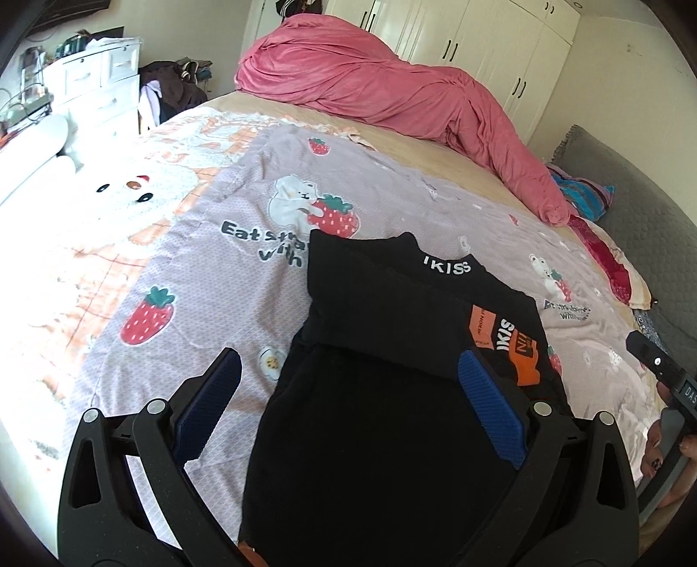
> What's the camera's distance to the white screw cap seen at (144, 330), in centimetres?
No white screw cap visible
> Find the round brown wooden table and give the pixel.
Can't see any round brown wooden table
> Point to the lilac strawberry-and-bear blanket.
(209, 279)
